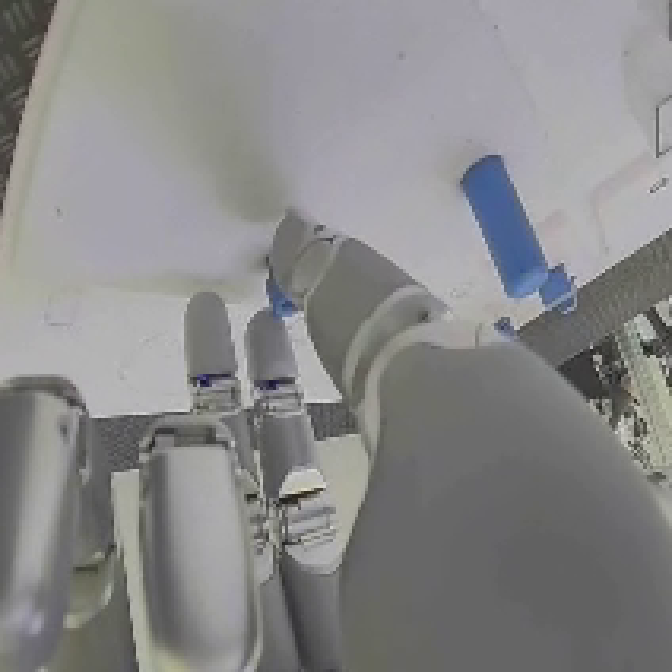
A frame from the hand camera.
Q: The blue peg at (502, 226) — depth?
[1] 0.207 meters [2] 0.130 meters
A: [2]
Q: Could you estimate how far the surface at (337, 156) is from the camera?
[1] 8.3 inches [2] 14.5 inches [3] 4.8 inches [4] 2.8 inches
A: [3]
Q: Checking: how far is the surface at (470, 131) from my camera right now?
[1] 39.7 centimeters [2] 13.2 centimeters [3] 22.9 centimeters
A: [2]
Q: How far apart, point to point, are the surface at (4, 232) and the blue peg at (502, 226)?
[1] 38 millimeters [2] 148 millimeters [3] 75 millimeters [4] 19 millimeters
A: [2]
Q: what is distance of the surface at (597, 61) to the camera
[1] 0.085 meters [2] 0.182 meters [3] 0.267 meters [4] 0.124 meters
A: [4]
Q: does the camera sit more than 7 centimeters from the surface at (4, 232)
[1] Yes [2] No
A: [1]
